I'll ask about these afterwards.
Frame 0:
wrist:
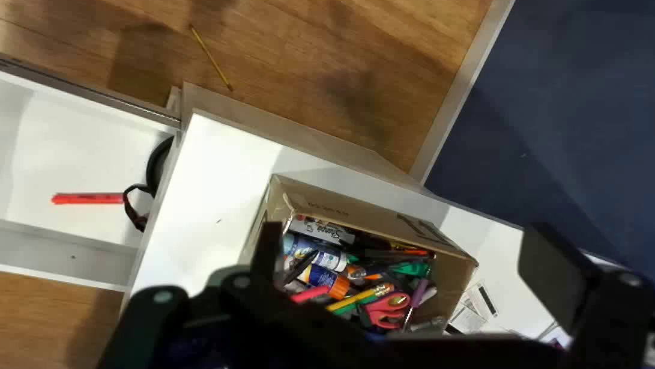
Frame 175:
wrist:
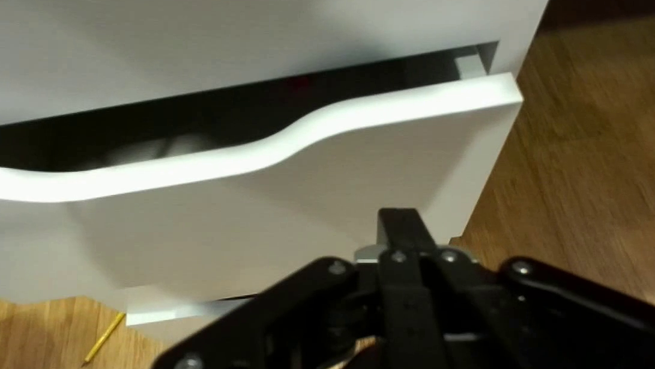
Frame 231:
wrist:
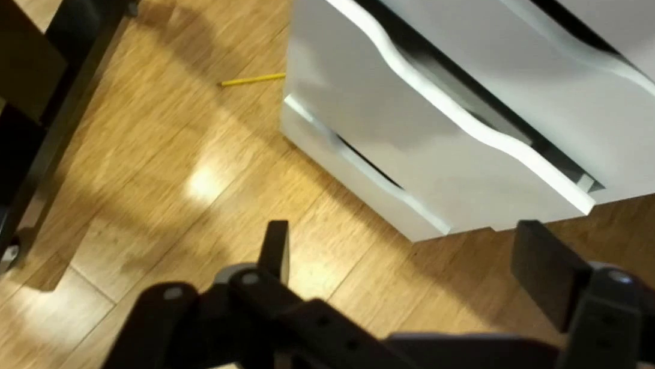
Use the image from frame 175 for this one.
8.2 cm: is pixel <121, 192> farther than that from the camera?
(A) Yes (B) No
A
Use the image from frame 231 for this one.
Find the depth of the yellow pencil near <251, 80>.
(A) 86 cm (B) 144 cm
A
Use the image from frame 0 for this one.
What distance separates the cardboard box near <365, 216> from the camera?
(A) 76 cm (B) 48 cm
B
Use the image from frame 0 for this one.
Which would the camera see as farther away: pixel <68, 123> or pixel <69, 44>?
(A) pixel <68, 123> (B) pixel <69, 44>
B
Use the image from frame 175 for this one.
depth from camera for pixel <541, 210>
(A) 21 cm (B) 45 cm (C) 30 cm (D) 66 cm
D
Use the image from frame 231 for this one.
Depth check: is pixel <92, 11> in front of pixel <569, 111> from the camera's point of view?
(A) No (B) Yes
A
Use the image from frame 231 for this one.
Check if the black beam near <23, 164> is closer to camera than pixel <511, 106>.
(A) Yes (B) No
B
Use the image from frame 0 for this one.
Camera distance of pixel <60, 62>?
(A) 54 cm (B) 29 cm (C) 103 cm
C
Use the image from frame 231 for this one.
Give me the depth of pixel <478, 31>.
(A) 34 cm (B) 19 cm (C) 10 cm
A
